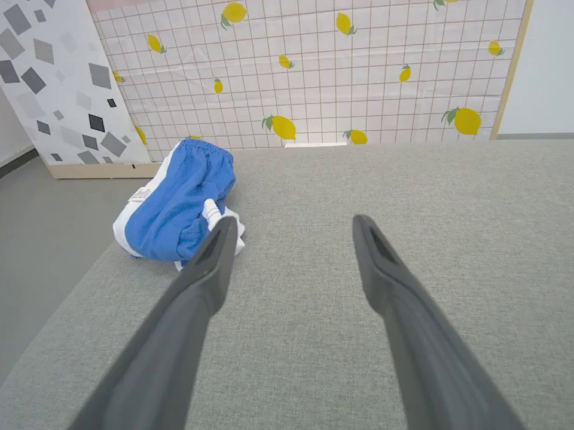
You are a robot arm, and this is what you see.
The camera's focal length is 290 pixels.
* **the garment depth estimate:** 27.9 centimeters.
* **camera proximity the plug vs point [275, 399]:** No plug visible.
